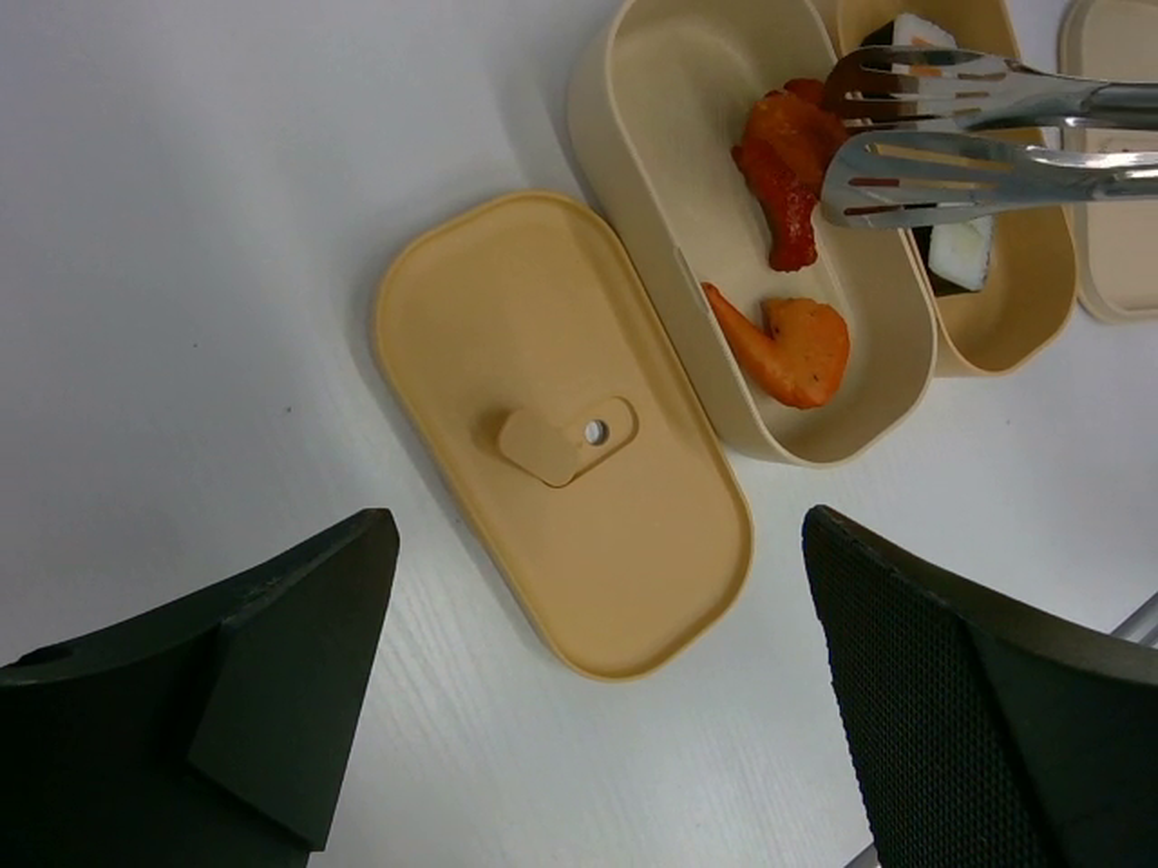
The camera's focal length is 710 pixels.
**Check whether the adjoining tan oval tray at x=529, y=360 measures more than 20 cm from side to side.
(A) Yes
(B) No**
B

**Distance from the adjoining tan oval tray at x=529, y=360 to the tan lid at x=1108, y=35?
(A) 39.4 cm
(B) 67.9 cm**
A

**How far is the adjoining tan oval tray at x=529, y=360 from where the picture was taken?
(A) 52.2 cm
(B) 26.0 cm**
B

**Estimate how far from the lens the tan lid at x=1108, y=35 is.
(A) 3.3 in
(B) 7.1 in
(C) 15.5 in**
C

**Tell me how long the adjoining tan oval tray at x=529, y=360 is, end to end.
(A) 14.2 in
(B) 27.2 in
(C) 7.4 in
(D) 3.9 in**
C

